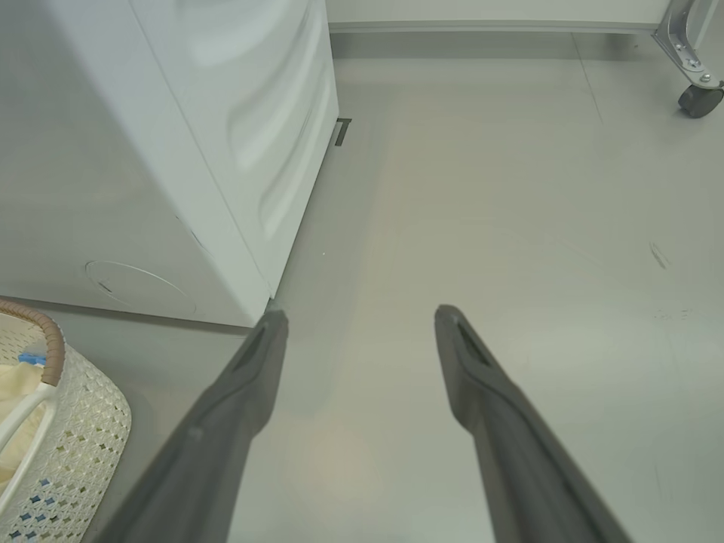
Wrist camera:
Q: Does the white washing machine seen at (242,114) or the cart caster seen at (698,98) sit farther from the camera?
Options: the white washing machine | the cart caster
A: the cart caster
Q: How much distance separates the camera from the basket seen at (84,430)?
Options: 29.9 cm | 15.5 cm
A: 29.9 cm
Q: From this vantage point, how far off is point (673,490)?
Options: 30.7 cm | 220.3 cm | 114.2 cm | 59.2 cm
A: 30.7 cm
Q: How much distance separates the camera from point (118,274)?
Options: 70.3 cm | 34.8 cm
A: 34.8 cm
Q: I need to know which is nearer the camera, point (520,41) or point (612,293).
Options: point (612,293) | point (520,41)
A: point (612,293)
Q: dist point (612,293) to the white washing machine seen at (242,114)?
Options: 20.1 cm | 13.7 cm | 29.5 cm | 43.4 cm
A: 43.4 cm
Q: From this vantage point, how far off is point (641,415)?
Options: 18.4 cm | 34.5 cm
A: 34.5 cm
